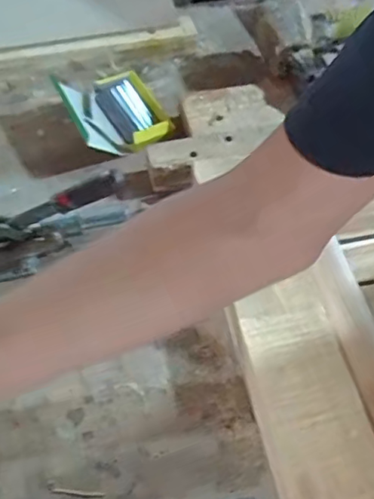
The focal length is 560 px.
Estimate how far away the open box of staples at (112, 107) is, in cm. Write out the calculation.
Edge pixels: (50, 77), (174, 129)
True span ≈ 16.3 cm
Span in the image = √((174 − 50)² + (129 − 77)²) = 134 px
Depth = focal length × true span ÷ span in the image = 560 × 16.3 ÷ 134 = 68.1 cm
